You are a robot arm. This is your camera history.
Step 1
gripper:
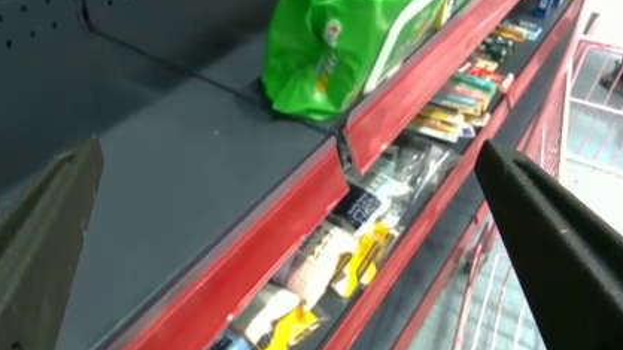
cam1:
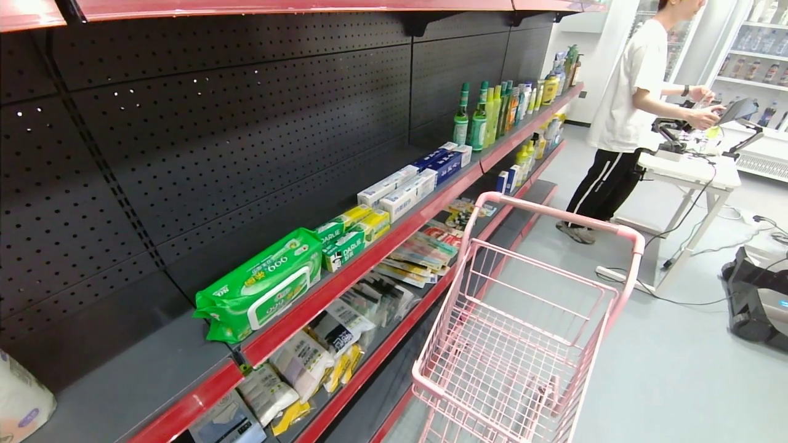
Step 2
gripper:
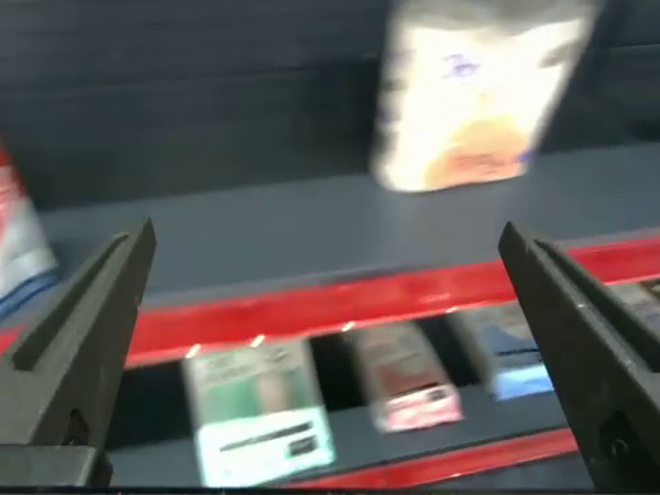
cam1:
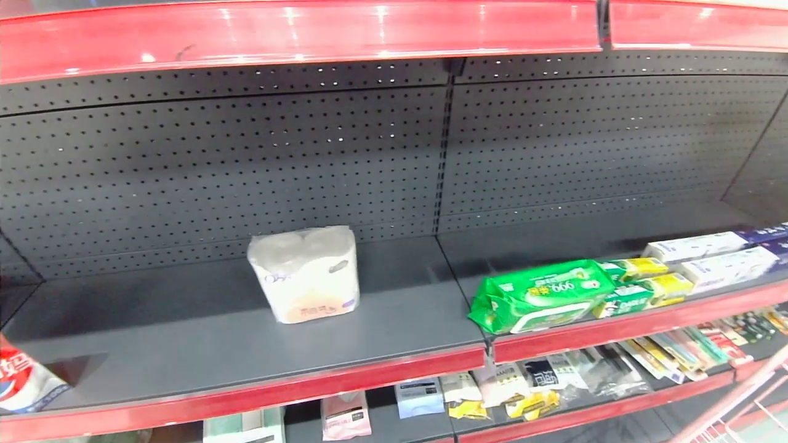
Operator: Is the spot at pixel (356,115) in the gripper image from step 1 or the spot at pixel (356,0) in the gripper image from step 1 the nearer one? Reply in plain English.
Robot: The spot at pixel (356,0) in the gripper image from step 1.
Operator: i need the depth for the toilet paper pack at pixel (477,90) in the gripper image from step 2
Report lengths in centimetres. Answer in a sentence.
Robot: The depth is 37.5 cm.
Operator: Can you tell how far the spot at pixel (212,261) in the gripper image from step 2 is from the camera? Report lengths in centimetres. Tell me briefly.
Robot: 36.0 cm or so.
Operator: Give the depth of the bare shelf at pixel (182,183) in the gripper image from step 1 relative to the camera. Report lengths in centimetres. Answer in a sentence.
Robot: The camera is 32.3 cm from the bare shelf at pixel (182,183) in the gripper image from step 1.
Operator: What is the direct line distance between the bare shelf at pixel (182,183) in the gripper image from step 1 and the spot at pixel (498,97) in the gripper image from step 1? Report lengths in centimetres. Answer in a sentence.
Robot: I'd say 97.6 cm.
